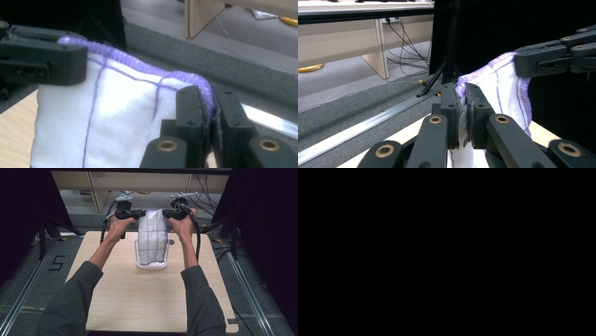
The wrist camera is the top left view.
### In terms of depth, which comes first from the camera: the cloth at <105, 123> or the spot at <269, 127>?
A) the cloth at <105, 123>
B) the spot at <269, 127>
A

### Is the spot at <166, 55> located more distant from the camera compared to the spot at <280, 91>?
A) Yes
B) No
A

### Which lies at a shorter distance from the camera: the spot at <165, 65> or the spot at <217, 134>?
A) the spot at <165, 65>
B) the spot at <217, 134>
B

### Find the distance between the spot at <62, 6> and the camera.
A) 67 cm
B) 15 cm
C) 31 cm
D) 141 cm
D

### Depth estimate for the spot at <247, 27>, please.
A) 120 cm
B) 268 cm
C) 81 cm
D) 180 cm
D

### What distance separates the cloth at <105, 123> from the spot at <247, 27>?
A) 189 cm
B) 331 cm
A

